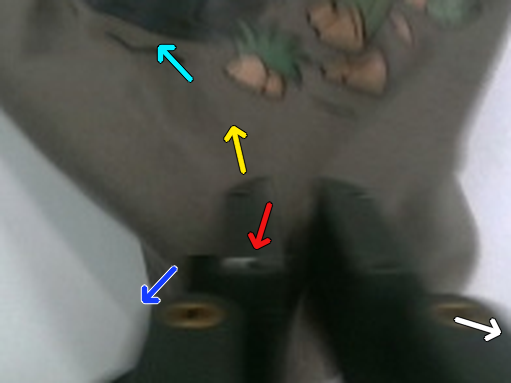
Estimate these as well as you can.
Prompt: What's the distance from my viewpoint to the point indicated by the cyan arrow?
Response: 0.159 m

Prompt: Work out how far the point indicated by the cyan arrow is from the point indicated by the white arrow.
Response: 0.122 m

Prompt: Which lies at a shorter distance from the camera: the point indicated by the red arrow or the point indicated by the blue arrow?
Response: the point indicated by the red arrow

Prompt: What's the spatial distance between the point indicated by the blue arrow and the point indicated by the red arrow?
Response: 0.064 m

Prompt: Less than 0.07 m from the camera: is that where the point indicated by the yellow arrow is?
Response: no

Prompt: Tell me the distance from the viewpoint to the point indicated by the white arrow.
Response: 0.066 m

